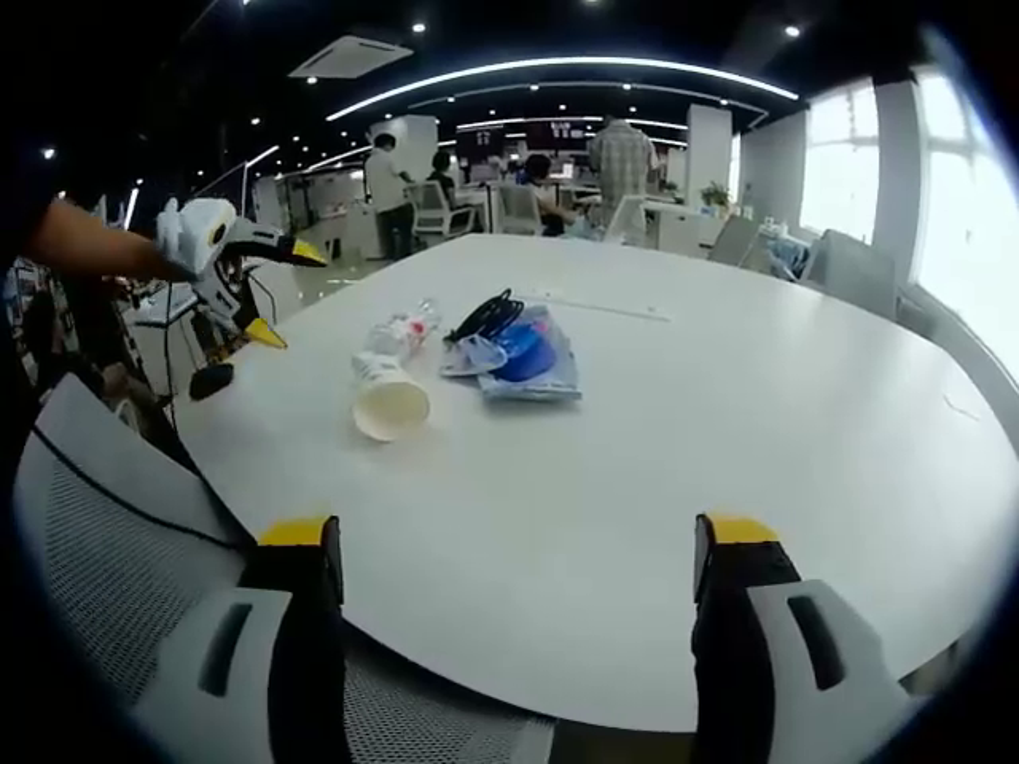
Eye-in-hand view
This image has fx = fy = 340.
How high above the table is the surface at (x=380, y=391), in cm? Relative to the table, the height of the surface at (x=380, y=391) is 5.1cm.
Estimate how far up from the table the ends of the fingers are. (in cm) The tool tip's height over the table is 11.1cm.
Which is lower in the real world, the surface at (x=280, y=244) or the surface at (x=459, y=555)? Of the surface at (x=280, y=244) and the surface at (x=459, y=555), the surface at (x=459, y=555) is lower.
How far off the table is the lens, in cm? The camera is 22.9cm above the table.
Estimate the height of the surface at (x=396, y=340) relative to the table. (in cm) Measured up from the table, the surface at (x=396, y=340) is at 3.0cm.
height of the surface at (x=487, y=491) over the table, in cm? Relative to the table, the height of the surface at (x=487, y=491) is 0.0cm.
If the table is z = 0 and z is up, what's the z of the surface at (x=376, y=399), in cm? Measured up from the table, the surface at (x=376, y=399) is at 4.3cm.
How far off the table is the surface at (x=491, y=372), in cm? Relative to the table, the height of the surface at (x=491, y=372) is 1.6cm.
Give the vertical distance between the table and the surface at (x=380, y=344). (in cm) The surface at (x=380, y=344) is 3.1cm above the table.
